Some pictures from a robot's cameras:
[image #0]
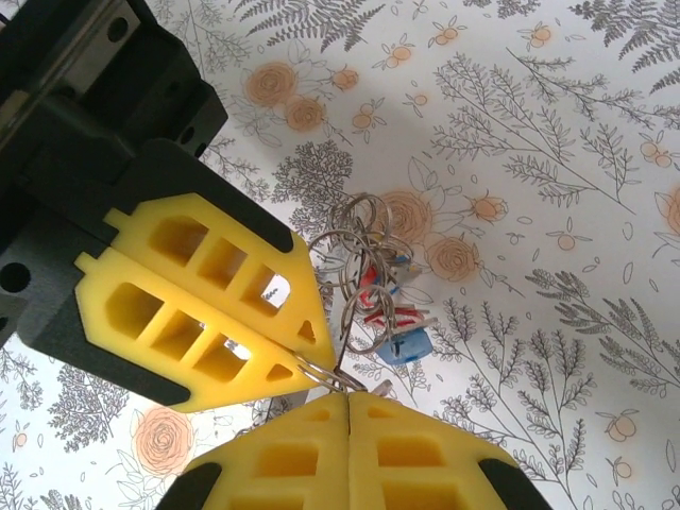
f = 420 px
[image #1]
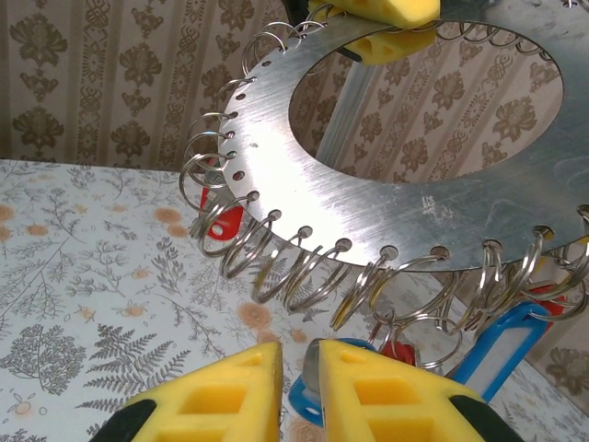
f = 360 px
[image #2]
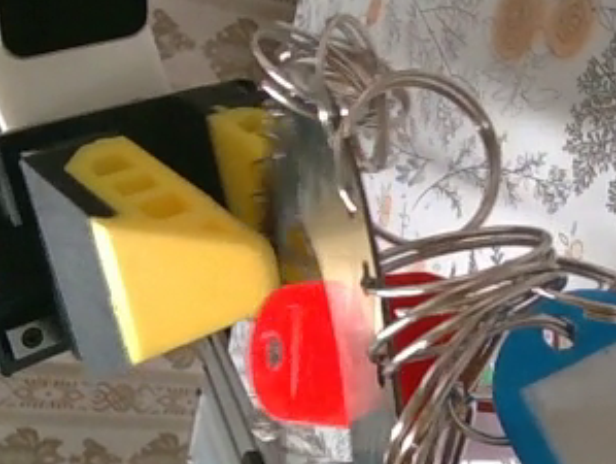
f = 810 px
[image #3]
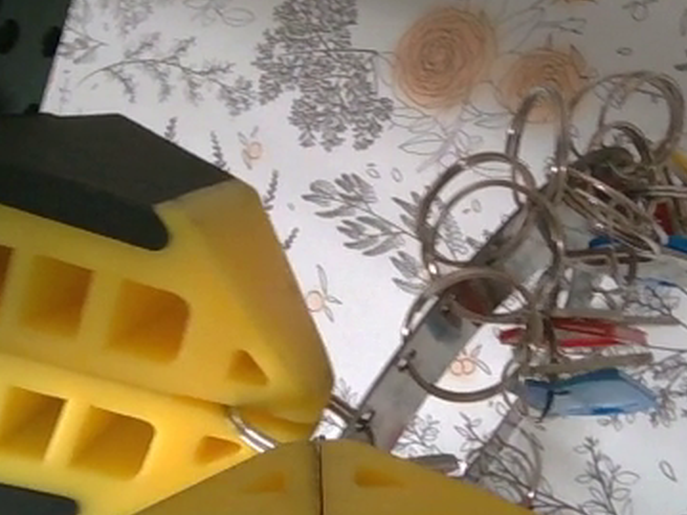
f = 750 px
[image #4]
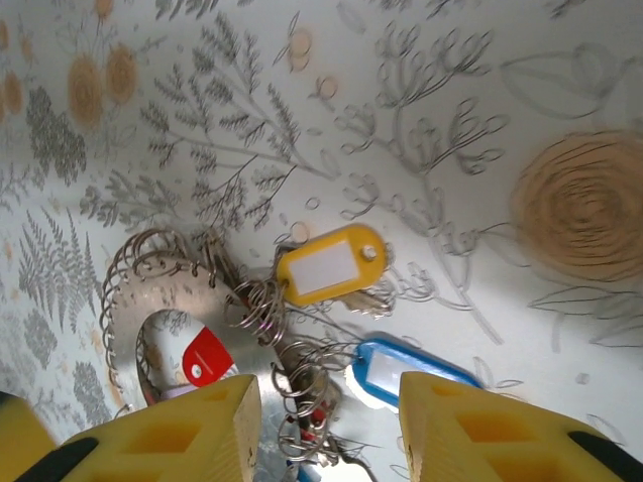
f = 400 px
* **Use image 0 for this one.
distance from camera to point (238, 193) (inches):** 3.8
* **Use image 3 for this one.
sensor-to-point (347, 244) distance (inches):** 11.3
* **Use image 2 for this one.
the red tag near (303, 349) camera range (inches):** 5.0
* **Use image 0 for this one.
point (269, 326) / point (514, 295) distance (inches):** 6.9
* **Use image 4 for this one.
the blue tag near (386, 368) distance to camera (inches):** 5.6
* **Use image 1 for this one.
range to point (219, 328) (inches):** 15.4
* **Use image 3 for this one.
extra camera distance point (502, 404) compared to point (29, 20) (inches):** 4.4
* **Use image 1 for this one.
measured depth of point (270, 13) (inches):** 26.4
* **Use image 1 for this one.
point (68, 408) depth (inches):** 10.8
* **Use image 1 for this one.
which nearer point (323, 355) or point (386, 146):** point (323, 355)
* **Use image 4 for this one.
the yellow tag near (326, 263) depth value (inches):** 5.9
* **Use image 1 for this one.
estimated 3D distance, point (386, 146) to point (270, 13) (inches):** 14.2
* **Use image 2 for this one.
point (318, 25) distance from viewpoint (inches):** 24.1
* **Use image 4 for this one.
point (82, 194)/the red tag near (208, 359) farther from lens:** point (82, 194)
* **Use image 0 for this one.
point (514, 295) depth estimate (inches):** 9.2
